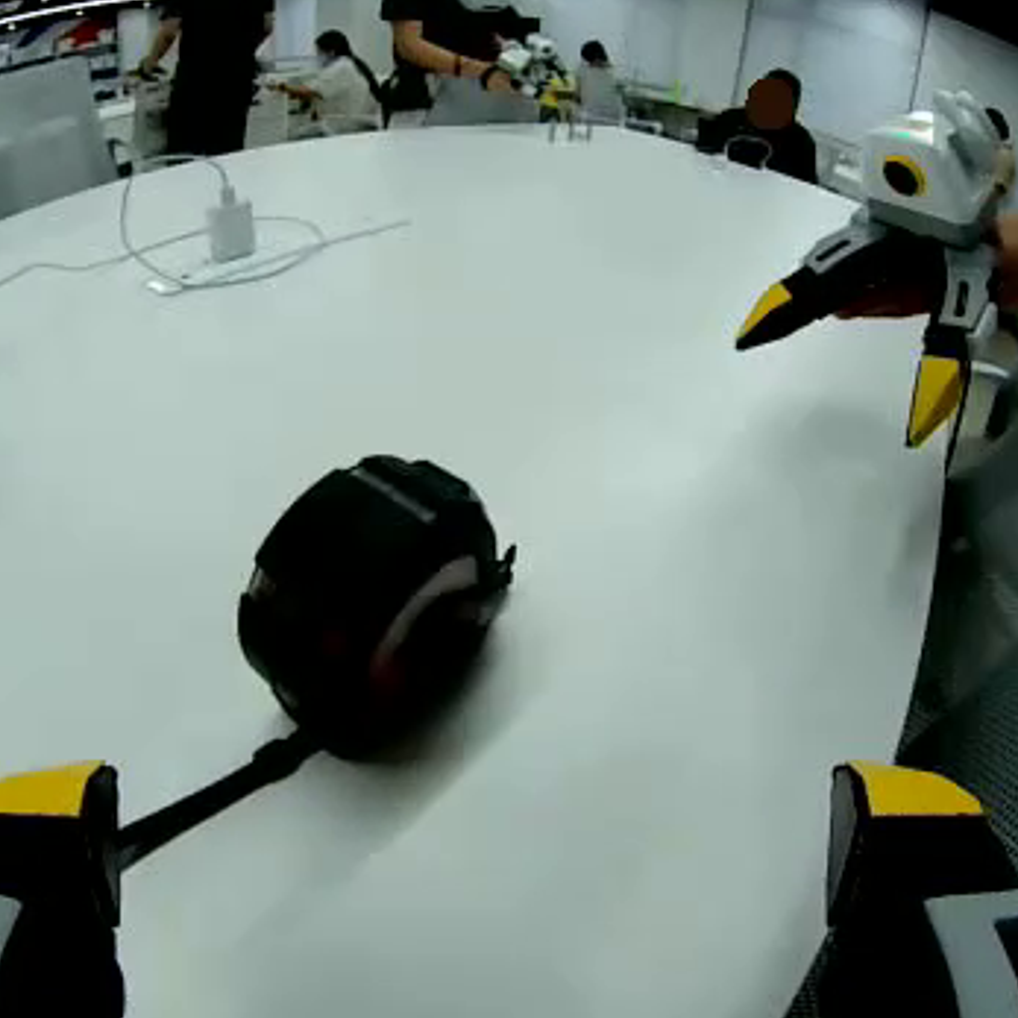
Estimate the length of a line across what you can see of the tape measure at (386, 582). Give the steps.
True size ≈ 8.3 cm
Endpoints: (276, 693), (475, 494)
Apparent size = √((475 - 276)² + (693 - 494)²) = 281 px
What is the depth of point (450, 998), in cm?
13.9
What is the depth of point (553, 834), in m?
0.185
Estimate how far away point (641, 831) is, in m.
0.187
